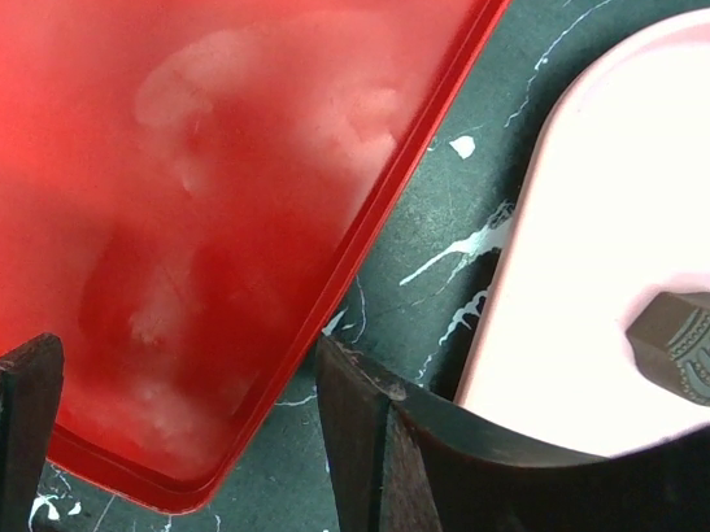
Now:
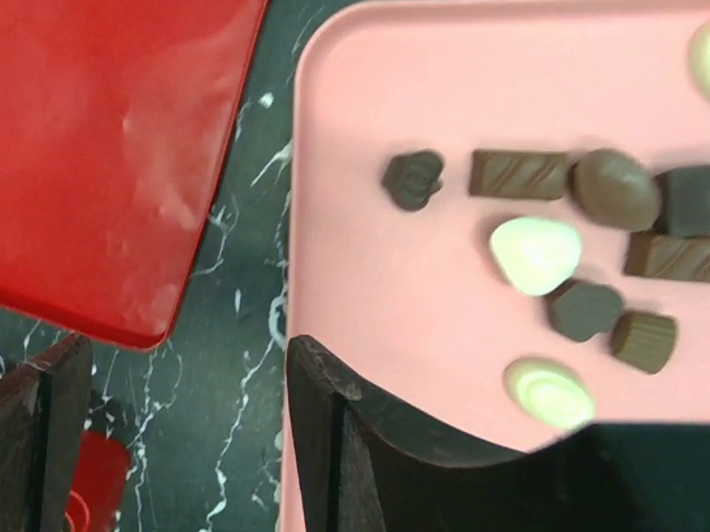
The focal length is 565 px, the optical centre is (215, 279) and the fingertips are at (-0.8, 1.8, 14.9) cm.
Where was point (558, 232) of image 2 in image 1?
out of view
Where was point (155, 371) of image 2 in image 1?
[175, 529]
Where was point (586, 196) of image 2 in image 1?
out of view
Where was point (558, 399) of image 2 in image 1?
out of view
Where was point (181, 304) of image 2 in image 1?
[247, 440]
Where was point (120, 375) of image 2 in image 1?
[116, 525]
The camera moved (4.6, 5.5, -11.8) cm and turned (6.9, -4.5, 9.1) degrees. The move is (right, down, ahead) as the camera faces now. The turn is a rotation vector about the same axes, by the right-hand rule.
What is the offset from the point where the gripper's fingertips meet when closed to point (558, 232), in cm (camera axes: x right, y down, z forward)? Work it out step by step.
Match in image 1: out of view, so can't triangulate
Depth by eye ~ 22.7 cm
Right of the camera ~ 14.0 cm
Down from the camera ~ -1.9 cm
From the fingertips = (right, down, depth) - fingertips = (14.0, -1.9, 22.7) - (-0.8, 1.8, 14.9) = (14.8, -3.7, 7.8) cm
Between the fingers? no
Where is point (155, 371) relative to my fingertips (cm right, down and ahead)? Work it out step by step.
Match in image 1: (175, 529)
Lens distortion: small
Corrected for the turn = (175, 529) rotated by (-6.9, 4.5, -9.1) degrees = (266, 615)
Parallax in y = 615 - 371 = 244 px
Pixels from centre = 615 - 279 = 336 px
Depth = (focal length * move down - pixels from centre * move ahead) / parallax = (565 * 5.5 - 336 * (-11.8)) / 244 = (3107.5 - (-3964.8)) / 244 = 7072.3 / 244 = 29.0 cm
Right of the camera = (x - centre x) * depth / focal length = (155 - 215) * 29.0 / 565 = -3.1 cm
Down from the camera = (y - centre y) * depth / focal length = (371 - 279) * 29.0 / 565 = 4.7 cm
From the fingertips = (right, down, depth) - fingertips = (-3.1, 4.7, 29.0) - (-0.8, 1.8, 14.9) = (-2.3, 2.9, 14.1) cm
Between the fingers? no
